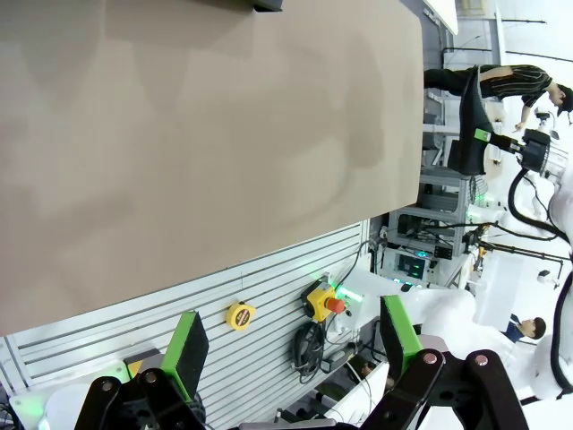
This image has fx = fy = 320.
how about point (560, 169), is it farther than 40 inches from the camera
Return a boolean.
false
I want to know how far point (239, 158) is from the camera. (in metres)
About 0.453 metres.
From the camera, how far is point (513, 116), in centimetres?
I'd estimate 282.2 centimetres.
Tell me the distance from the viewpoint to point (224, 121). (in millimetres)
It's roughly 422 millimetres from the lens.
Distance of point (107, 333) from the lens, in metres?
Its depth is about 0.482 metres.
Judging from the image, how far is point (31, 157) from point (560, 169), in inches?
Around 35.1 inches, point to point.
